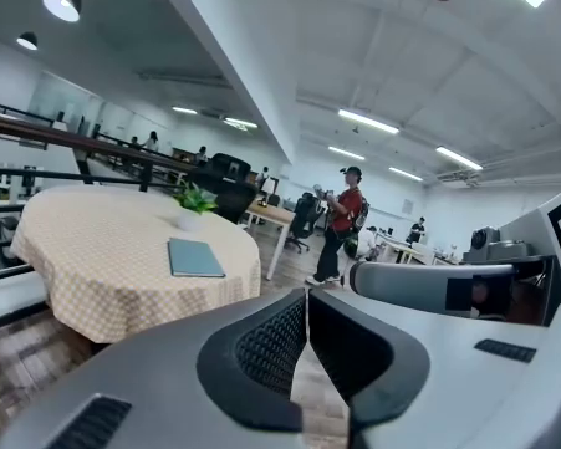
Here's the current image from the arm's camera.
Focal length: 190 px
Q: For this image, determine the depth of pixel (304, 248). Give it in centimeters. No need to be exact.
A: 405 centimeters
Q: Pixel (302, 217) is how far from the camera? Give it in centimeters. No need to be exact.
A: 376 centimeters
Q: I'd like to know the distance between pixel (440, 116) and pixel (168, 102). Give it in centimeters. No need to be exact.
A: 779 centimeters
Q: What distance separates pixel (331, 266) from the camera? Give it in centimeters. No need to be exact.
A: 259 centimeters
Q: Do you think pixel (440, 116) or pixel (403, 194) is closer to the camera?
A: pixel (440, 116)
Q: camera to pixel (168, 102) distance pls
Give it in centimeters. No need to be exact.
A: 509 centimeters
